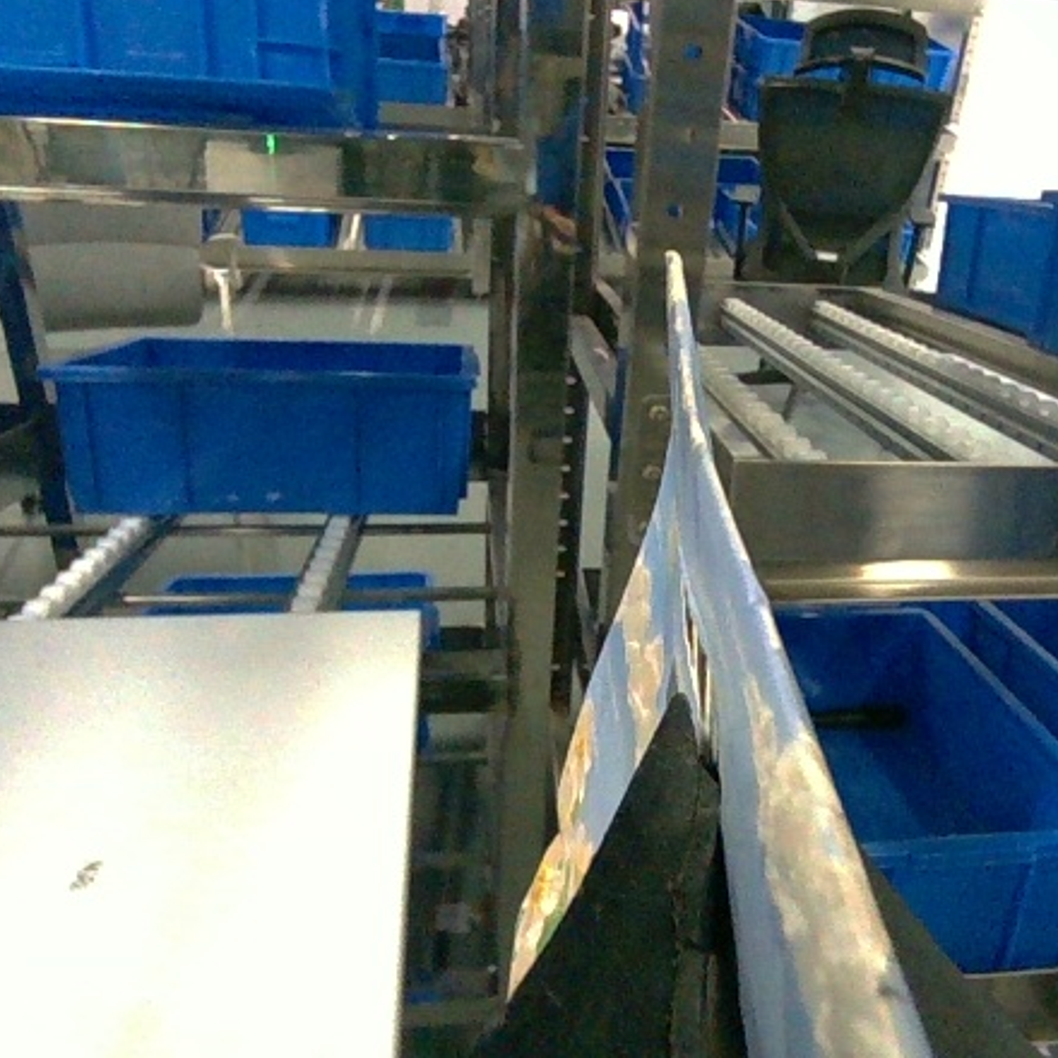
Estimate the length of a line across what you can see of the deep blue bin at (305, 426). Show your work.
Real size ≈ 43.9 cm
Endpoints: (61, 426), (470, 426)
Size in pixels = 470 - 61 = 409 px
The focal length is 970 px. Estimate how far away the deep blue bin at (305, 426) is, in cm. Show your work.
Depth = focal length · real size / size in pixels = 970 · 43.9 / 409 = 104.1 cm
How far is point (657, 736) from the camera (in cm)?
8.5
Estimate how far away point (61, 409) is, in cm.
103.9
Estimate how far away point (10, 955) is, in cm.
44.9
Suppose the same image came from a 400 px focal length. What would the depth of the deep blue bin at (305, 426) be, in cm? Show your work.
Depth = focal length · real size / size in pixels = 400 · 43.9 / 409 = 42.9 cm
